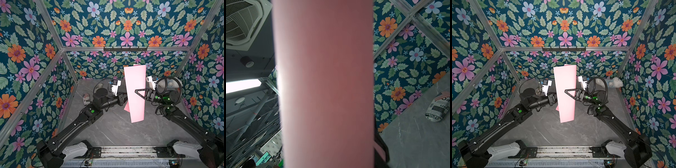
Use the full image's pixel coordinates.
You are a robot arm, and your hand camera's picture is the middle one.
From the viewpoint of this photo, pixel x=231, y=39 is 1.422m away.
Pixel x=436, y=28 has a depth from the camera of 0.588m.
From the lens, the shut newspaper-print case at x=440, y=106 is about 0.470m away.
